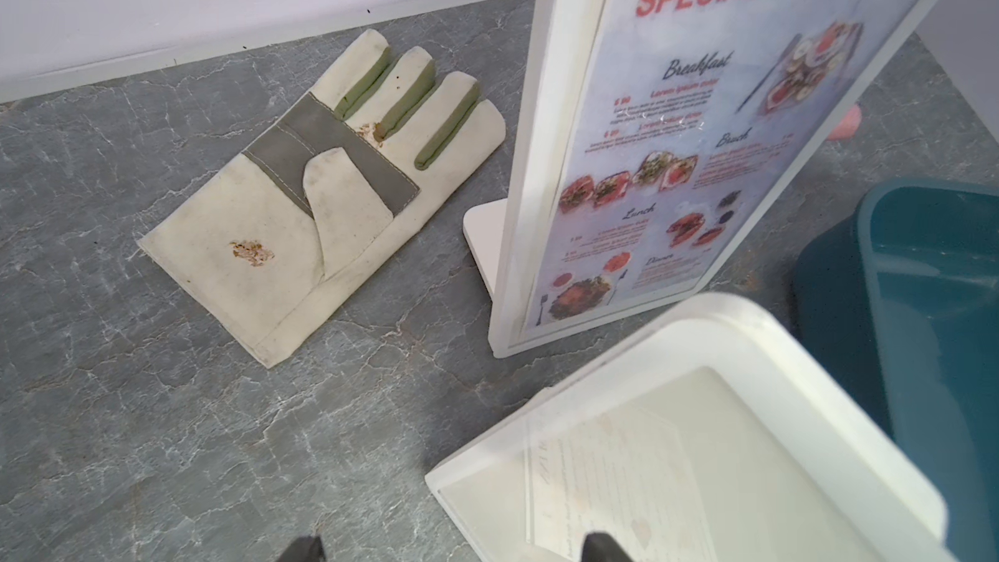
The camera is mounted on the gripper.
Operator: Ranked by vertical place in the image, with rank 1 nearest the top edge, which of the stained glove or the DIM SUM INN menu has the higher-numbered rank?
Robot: the stained glove
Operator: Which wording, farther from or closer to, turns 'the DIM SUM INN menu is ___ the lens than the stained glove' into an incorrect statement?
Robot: farther from
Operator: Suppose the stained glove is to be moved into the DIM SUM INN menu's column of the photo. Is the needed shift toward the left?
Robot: no
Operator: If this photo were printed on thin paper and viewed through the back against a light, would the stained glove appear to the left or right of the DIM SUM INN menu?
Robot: right
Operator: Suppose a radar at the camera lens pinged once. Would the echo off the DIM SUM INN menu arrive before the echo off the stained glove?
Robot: yes
